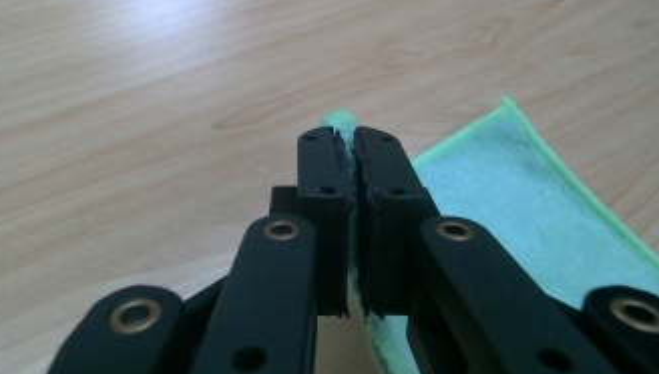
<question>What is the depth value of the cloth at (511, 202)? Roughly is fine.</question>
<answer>~25 centimeters</answer>
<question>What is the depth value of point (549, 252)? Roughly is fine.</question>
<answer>~24 centimeters</answer>
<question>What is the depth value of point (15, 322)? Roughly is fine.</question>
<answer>~18 centimeters</answer>
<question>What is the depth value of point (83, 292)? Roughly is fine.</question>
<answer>~19 centimeters</answer>
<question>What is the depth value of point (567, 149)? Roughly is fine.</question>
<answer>~28 centimeters</answer>
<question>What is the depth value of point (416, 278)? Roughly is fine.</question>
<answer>~8 centimeters</answer>
